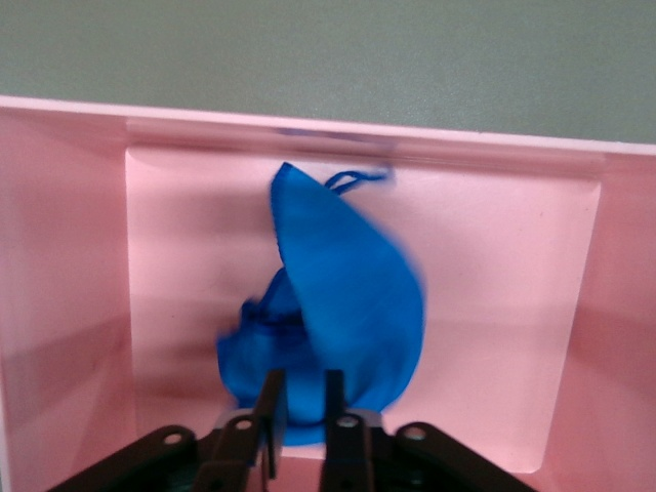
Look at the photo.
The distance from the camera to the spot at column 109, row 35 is 23.3 cm.
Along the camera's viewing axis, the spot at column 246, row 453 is 10.2 cm out.
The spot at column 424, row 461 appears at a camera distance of 9.8 cm.
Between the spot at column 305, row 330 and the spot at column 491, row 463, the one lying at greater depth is the spot at column 305, row 330.
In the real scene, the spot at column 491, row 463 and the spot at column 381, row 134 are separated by 11.2 cm, point to point.
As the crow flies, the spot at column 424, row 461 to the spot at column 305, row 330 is 9.3 cm.
